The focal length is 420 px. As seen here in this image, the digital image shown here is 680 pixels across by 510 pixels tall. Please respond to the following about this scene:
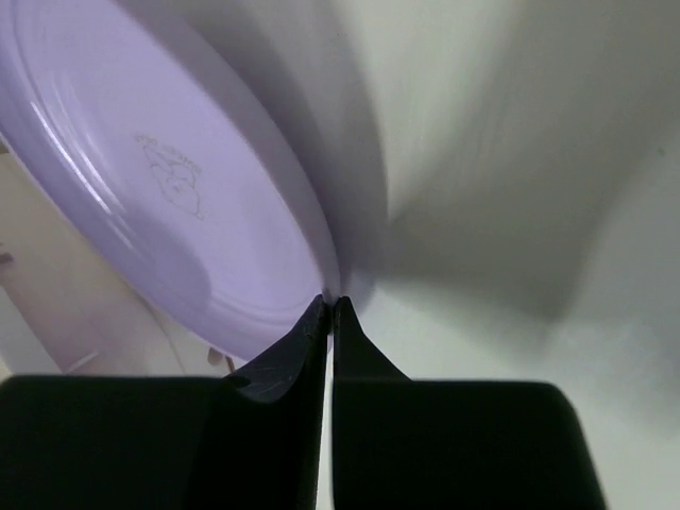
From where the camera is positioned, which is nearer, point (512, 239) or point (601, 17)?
point (601, 17)

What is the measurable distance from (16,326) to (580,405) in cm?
26.2

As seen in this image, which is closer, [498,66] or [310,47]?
[498,66]

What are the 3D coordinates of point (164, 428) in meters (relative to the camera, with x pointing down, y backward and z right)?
(0.013, -0.031, -0.014)

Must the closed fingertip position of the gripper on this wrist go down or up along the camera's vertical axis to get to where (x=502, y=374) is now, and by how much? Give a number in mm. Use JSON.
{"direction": "down", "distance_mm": 19}

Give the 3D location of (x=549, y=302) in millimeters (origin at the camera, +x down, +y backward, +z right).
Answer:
(13, -106, 51)

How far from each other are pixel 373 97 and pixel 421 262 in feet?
0.169

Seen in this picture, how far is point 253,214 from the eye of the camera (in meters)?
0.155

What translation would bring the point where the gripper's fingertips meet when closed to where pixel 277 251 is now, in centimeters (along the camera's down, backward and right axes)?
(-1.9, -1.2, -2.2)

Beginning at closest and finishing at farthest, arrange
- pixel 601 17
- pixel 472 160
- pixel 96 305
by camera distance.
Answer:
1. pixel 601 17
2. pixel 472 160
3. pixel 96 305

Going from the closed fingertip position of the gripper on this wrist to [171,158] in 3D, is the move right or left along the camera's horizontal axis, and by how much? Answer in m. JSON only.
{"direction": "left", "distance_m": 0.063}

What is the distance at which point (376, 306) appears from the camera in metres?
0.159

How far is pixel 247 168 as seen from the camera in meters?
0.136

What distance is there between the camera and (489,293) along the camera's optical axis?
11.8cm

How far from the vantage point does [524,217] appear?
0.324 ft

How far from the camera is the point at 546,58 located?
0.260 feet

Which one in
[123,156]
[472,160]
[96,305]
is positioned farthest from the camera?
[96,305]

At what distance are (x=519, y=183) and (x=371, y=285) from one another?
0.236ft

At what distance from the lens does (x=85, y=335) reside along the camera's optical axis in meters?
0.236

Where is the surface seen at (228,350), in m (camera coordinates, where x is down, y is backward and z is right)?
(0.051, -0.218, -0.063)

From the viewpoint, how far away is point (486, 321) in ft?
0.407

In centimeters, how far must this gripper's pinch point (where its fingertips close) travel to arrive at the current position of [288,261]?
2.6

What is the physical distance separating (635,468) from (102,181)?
0.244m

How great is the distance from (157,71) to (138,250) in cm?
12.7

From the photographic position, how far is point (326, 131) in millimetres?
130

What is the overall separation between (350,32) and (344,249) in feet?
0.239

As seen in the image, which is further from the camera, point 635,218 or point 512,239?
point 512,239
